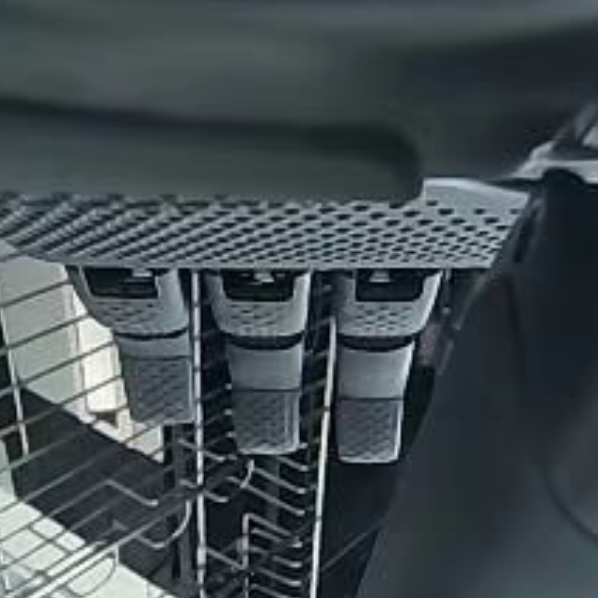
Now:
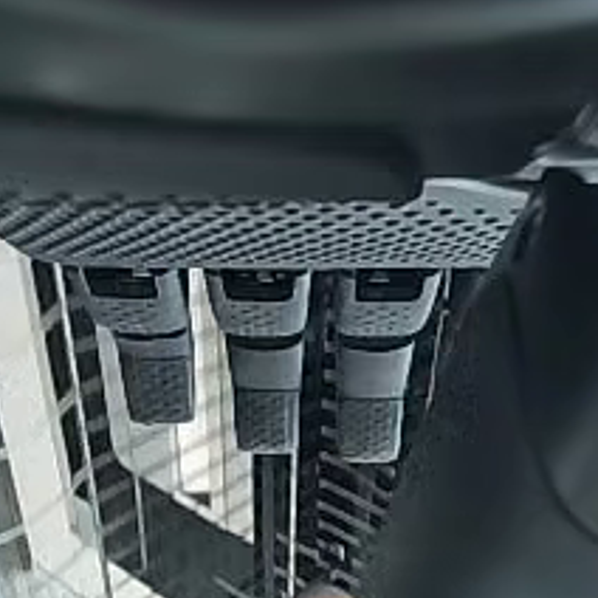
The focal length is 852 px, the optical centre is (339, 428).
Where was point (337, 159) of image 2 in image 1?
on the gripper
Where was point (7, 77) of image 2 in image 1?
on the gripper
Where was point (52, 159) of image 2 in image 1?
on the gripper
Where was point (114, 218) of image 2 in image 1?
on the gripper
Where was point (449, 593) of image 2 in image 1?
on the gripper
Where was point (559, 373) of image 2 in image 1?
on the gripper
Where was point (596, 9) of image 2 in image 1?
on the gripper
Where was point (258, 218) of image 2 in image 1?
on the gripper
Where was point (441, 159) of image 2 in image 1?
on the gripper
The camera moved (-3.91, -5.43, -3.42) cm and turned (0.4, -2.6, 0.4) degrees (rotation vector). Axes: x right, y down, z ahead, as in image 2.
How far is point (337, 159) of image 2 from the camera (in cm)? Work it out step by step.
Same point in image 1: it moves with the camera, so can't triangulate
Depth ~ 6.1 cm
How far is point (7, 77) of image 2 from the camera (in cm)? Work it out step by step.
Same point in image 1: it moves with the camera, so can't triangulate
Depth ~ 5.4 cm
